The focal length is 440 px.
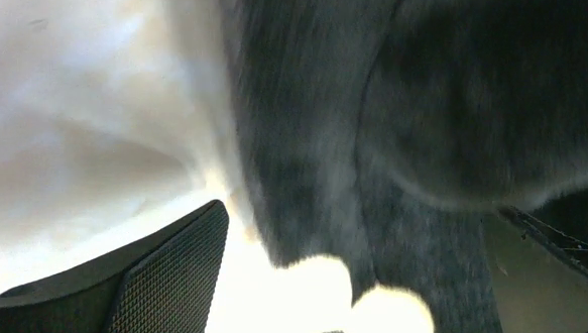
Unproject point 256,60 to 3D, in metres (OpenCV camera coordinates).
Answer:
(-0.012, -0.034, 0.143)

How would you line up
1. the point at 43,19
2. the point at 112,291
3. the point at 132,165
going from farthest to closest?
the point at 132,165 → the point at 43,19 → the point at 112,291

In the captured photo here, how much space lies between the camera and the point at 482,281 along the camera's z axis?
0.178m

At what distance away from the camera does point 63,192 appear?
13.0 centimetres

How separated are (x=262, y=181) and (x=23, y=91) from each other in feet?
0.264

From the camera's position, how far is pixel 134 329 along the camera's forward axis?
9.4cm

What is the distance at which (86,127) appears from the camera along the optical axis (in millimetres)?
126

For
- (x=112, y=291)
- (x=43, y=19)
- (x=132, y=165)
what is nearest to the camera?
(x=112, y=291)

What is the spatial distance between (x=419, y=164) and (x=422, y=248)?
0.138 feet

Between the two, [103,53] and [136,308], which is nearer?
[136,308]

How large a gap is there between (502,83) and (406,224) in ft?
0.228

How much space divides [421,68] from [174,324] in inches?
4.29

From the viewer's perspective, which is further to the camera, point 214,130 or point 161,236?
point 214,130

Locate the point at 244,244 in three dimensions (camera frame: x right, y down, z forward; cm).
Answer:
(-2.0, 3.3, 19.1)

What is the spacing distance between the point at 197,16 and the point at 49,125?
0.164ft

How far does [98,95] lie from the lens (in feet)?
0.408

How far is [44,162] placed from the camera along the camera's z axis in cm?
12.3

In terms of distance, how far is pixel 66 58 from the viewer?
0.377 ft

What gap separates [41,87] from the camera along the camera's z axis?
11.4 cm

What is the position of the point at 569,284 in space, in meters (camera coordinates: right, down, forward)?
(0.056, 0.024, 0.082)

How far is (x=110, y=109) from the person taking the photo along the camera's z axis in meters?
0.129

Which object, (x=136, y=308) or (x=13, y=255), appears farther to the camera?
(x=13, y=255)

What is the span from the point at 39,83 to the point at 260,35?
60 mm
